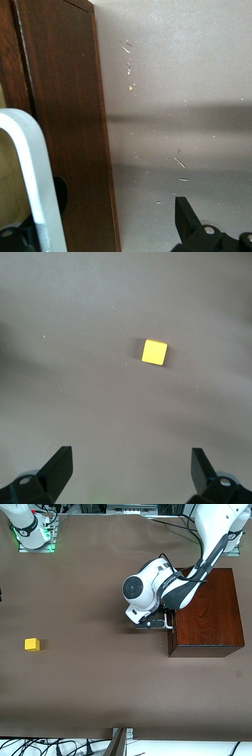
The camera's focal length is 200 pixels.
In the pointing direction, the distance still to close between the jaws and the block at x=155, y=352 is 12.4 inches.
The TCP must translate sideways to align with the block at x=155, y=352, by 1.3 inches right.
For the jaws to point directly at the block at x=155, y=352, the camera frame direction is up.
